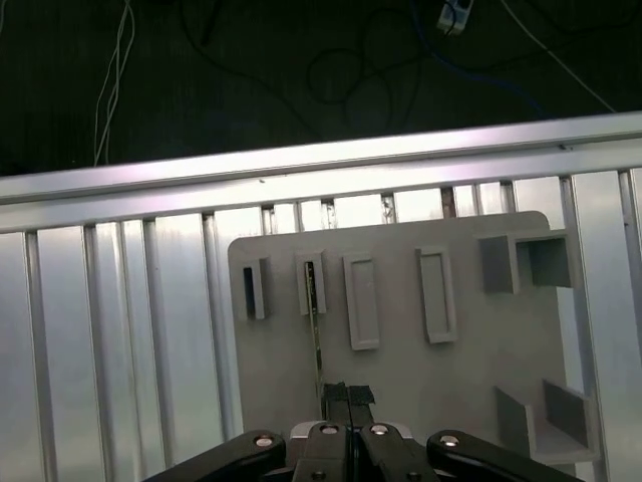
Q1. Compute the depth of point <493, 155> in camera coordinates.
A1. about 26.5 centimetres

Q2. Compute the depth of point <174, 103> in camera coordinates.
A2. about 110.0 centimetres

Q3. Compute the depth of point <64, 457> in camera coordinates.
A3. about 25.8 centimetres

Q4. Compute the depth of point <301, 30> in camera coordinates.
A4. about 110.4 centimetres

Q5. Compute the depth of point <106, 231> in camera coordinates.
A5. about 26.3 centimetres

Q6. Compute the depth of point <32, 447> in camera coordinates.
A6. about 25.9 centimetres

